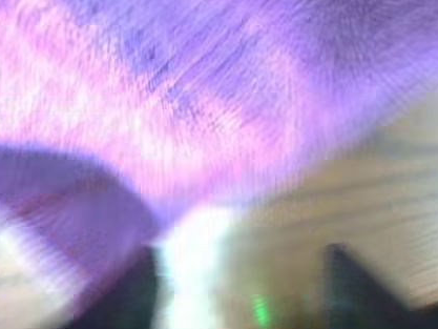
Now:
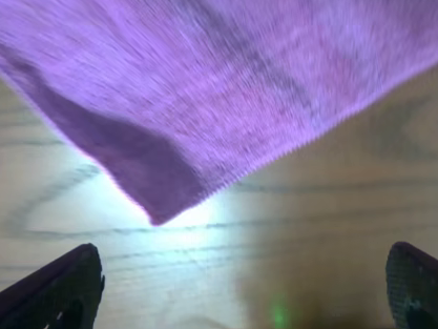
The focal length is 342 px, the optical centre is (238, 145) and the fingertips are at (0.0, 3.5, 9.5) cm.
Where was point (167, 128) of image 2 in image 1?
[109, 154]
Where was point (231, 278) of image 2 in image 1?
[205, 294]
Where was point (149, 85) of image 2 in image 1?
[75, 108]
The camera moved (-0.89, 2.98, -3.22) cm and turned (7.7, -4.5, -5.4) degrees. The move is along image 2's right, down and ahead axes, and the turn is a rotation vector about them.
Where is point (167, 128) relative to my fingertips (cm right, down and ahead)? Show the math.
Match in image 1: (109, 154)
Lens distortion: small
Without the rotation = (109, 154) rotated by (-7.7, 4.5, 5.4) degrees = (135, 189)
Parallax in y = 189 - 128 = 61 px
Pixels from centre = 189 - 145 = 44 px
Depth = (focal length × move down - pixels from centre × move ahead) / parallax = (342 × 2.98 - 44 × (-3.22)) / 61 = (1019.16 - (-141.68)) / 61 = 1160.84 / 61 = 19.0 cm
Right of the camera = (x - centre x) × depth / focal length = (167 - 238) × 19.0 / 342 = -3.9 cm
Down from the camera = (y - centre y) × depth / focal length = (128 - 145) × 19.0 / 342 = -0.9 cm
From the fingertips = (right, down, depth) - fingertips = (-3.9, -0.9, 19.0) - (0.0, 3.5, 9.5) = (-3.9, -4.4, 9.5) cm
Between the fingers? no
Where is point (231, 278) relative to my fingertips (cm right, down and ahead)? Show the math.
Match in image 1: (205, 294)
Lens distortion: small
Without the rotation = (205, 294) rotated by (-7.7, 4.5, 5.4) degrees = (214, 348)
Parallax in y = 348 - 278 = 70 px
Pixels from centre = 348 - 145 = 203 px
Depth = (focal length × move down - pixels from centre × move ahead) / parallax = (342 × 2.98 - 203 × (-3.22)) / 70 = (1019.16 - (-653.66)) / 70 = 1672.82 / 70 = 23.9 cm
Right of the camera = (x - centre x) × depth / focal length = (231 - 238) × 23.9 / 342 = -0.5 cm
Down from the camera = (y - centre y) × depth / focal length = (278 - 145) × 23.9 / 342 = 9.3 cm
From the fingertips = (right, down, depth) - fingertips = (-0.5, 9.3, 23.9) - (0.0, 3.5, 9.5) = (-0.5, 5.8, 14.4) cm
Between the fingers? no
